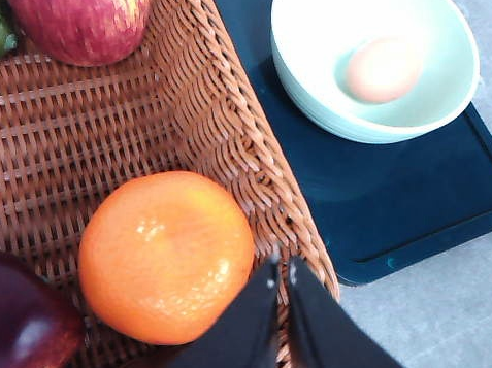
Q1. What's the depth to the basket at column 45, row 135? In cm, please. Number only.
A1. 26.4

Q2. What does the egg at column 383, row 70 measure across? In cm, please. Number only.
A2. 5.3

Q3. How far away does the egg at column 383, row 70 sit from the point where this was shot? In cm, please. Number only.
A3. 31.5

